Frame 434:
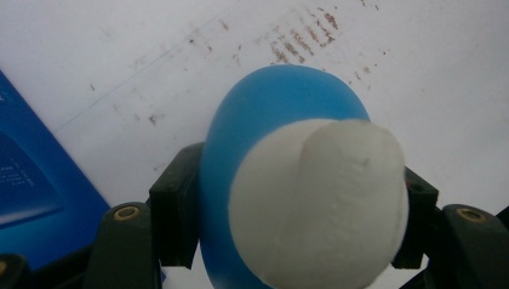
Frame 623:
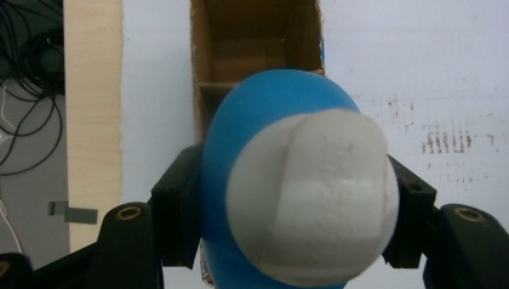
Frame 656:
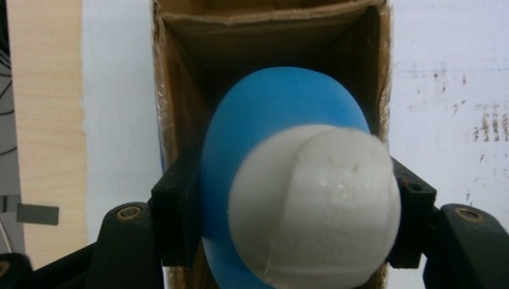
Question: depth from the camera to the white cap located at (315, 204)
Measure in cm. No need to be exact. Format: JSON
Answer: {"result_cm": 6}

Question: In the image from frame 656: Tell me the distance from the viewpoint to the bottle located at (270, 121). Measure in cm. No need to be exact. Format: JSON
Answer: {"result_cm": 7}

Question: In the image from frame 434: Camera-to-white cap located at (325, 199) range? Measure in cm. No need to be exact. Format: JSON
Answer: {"result_cm": 6}

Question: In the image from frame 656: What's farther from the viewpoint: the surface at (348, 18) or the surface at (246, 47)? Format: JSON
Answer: {"result": "surface at (246, 47)"}

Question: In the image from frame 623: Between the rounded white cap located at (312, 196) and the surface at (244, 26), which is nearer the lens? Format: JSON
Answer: {"result": "rounded white cap located at (312, 196)"}

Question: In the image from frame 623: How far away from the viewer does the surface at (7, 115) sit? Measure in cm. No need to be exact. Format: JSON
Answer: {"result_cm": 102}

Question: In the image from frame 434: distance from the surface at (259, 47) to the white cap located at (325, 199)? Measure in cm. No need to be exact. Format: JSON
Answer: {"result_cm": 20}

